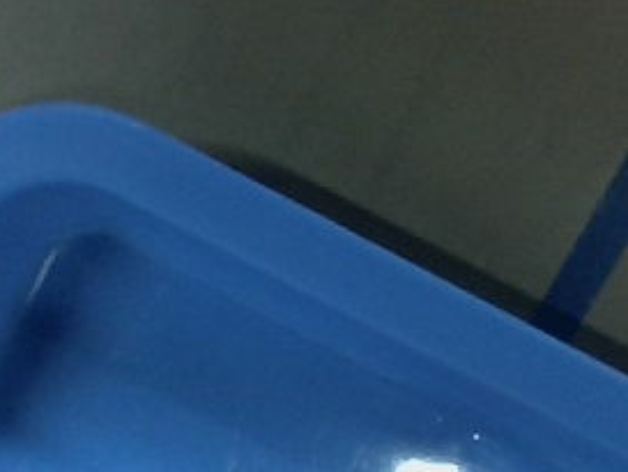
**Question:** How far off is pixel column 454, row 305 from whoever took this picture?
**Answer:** About 0.189m

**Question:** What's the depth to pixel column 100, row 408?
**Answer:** About 0.214m

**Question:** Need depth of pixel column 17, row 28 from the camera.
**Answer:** About 0.214m

